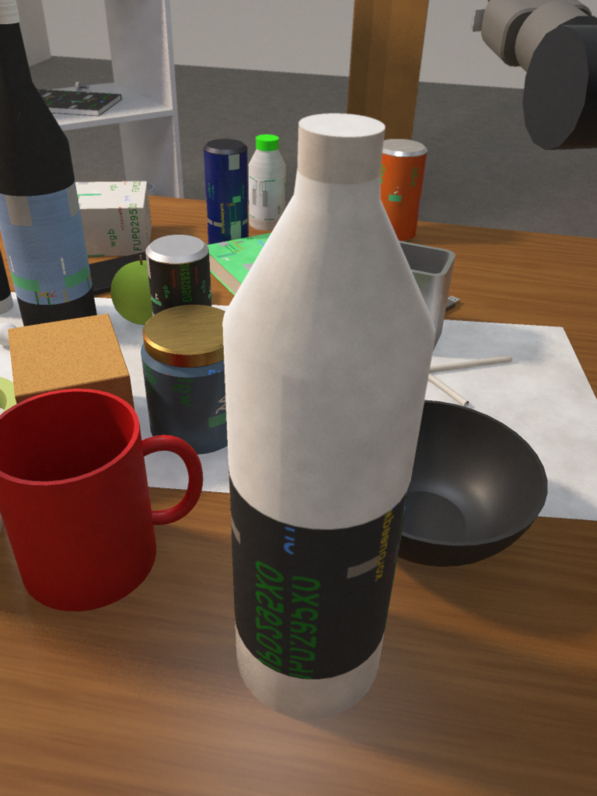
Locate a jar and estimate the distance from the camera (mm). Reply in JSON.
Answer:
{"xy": [186, 375], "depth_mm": 511}

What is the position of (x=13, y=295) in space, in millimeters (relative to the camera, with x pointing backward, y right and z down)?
(-776, -324, -117)

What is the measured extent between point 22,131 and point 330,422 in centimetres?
47.9

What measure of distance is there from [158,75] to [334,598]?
1.51m

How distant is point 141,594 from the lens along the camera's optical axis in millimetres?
450

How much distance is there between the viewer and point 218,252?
82.7 centimetres

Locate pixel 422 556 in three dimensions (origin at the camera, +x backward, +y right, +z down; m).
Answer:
(-0.430, 0.078, 0.100)

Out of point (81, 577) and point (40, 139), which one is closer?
point (81, 577)

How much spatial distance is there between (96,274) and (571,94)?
53.4cm

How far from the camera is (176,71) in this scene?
467.3 centimetres

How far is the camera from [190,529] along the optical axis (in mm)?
497

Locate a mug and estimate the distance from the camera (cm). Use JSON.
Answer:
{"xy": [92, 513], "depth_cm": 39.4}

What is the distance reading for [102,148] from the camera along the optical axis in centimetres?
322.6

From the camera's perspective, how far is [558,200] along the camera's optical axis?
111.99 inches

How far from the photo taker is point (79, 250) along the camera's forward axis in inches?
26.50

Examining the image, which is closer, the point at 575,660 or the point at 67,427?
the point at 575,660

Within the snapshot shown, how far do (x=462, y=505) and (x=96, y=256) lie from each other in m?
0.58

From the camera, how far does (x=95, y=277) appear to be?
2.623ft
